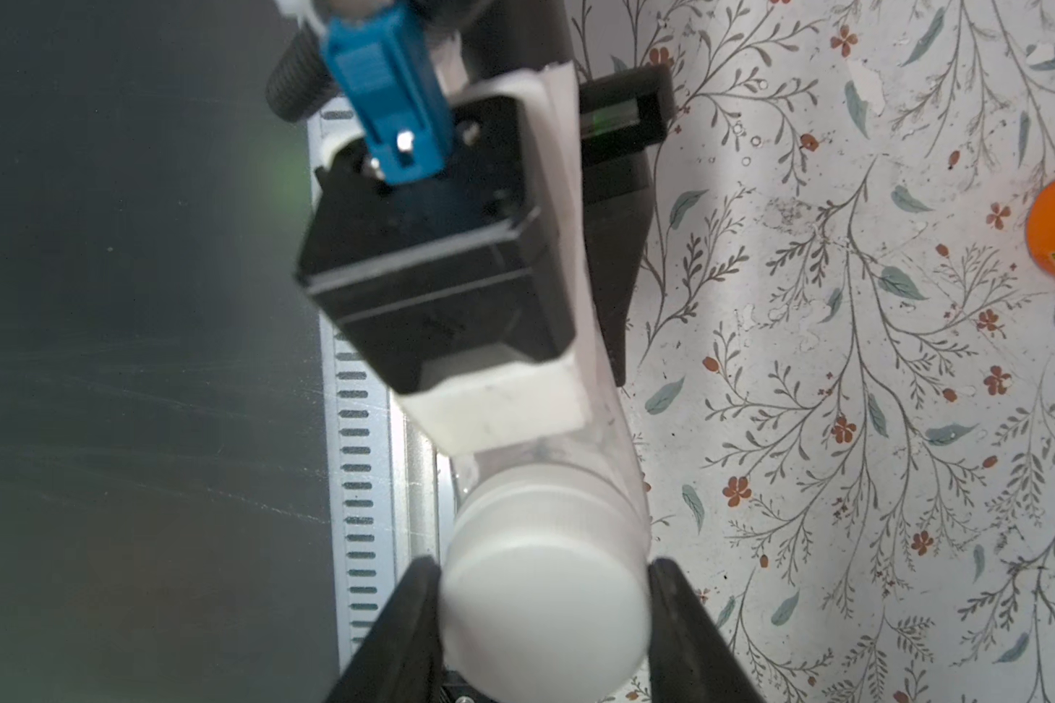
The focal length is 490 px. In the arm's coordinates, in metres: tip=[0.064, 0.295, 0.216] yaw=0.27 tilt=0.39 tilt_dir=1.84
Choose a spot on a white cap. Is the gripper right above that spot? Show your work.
White cap: at (543, 586)
Spot straight below the gripper: (547, 590)
Error right in the picture ≈ -0.001 m
Error up in the picture ≈ 0.012 m
Picture right, in the arm's axes = (cos(yaw), sin(yaw)) = (cos(0.27), sin(0.27)) = (0.964, 0.267)
Picture up, in the arm's axes = (-sin(yaw), cos(yaw)) = (-0.267, 0.964)
Move = error right × picture right + error up × picture up = -0.001 × (0.964, 0.267) + 0.012 × (-0.267, 0.964) = (-0.004, 0.011) m
Goal = tip + move = (0.064, 0.295) + (-0.004, 0.011) = (0.060, 0.306) m
Length of the move = √((-0.004)² + 0.011²) = 0.012 m
Lined up (within 0.02 m)? 0.012 < 0.02, so yes
